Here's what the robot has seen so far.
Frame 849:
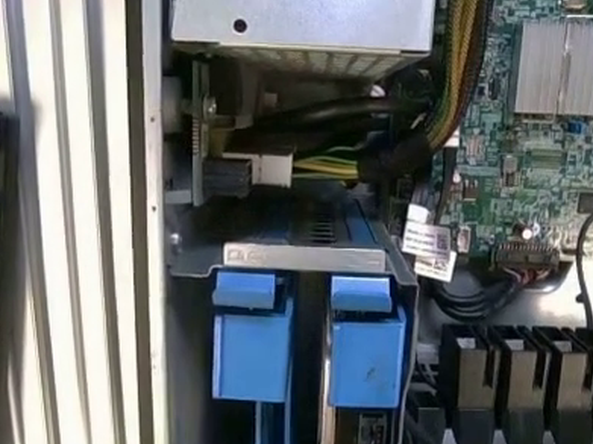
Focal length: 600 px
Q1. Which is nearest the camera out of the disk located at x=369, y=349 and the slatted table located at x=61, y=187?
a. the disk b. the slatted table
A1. a. the disk

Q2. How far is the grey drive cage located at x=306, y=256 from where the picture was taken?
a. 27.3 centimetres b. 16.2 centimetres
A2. b. 16.2 centimetres

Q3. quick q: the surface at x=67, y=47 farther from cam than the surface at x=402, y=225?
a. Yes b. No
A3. a. Yes

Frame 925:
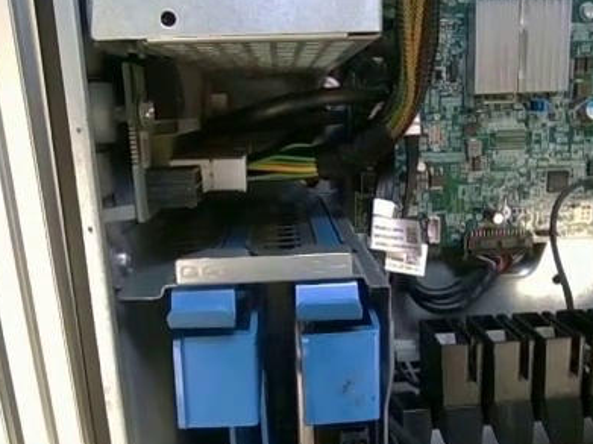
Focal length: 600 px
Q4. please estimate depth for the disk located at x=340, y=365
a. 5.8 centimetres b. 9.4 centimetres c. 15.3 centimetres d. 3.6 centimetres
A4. c. 15.3 centimetres

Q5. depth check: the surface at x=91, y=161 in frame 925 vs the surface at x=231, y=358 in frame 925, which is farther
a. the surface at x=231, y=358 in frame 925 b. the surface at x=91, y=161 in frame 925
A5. a. the surface at x=231, y=358 in frame 925

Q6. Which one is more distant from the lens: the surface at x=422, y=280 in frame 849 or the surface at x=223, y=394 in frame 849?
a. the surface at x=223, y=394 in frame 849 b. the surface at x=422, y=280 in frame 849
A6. b. the surface at x=422, y=280 in frame 849

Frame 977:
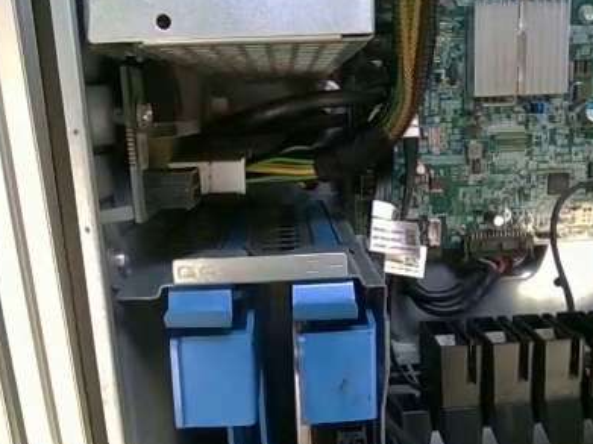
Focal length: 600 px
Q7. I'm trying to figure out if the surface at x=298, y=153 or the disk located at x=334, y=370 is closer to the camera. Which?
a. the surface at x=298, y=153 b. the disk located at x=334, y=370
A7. b. the disk located at x=334, y=370

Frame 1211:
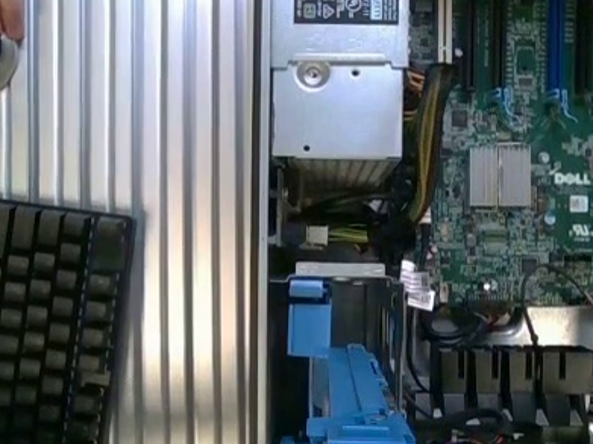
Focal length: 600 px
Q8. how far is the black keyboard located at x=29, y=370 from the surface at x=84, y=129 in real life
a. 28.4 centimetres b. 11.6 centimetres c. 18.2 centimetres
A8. c. 18.2 centimetres

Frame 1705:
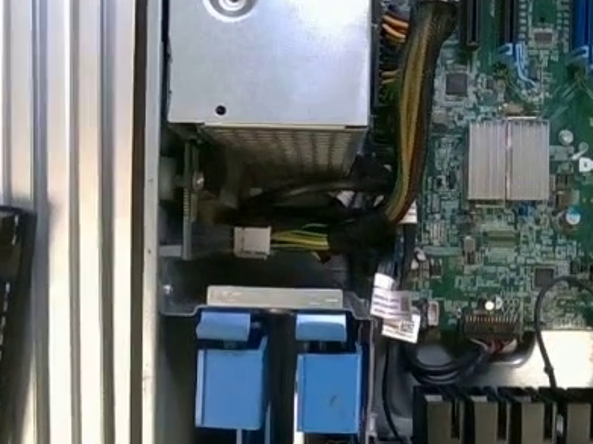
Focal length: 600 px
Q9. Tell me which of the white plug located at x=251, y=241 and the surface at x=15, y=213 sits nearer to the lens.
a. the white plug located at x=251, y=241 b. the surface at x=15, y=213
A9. a. the white plug located at x=251, y=241

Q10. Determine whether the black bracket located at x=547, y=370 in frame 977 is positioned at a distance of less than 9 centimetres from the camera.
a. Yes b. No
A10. b. No

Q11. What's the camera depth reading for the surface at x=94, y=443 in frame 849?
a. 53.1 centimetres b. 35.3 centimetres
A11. b. 35.3 centimetres

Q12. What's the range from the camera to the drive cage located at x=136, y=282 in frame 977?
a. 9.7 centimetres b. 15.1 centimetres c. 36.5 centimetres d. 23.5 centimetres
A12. b. 15.1 centimetres

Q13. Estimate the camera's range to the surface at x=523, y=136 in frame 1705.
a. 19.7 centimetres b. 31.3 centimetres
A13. b. 31.3 centimetres

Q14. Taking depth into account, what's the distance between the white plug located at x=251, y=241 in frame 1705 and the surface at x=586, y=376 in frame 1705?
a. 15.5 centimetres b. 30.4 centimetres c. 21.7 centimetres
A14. c. 21.7 centimetres

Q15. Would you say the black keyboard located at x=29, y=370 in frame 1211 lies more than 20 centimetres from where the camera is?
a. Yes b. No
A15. a. Yes

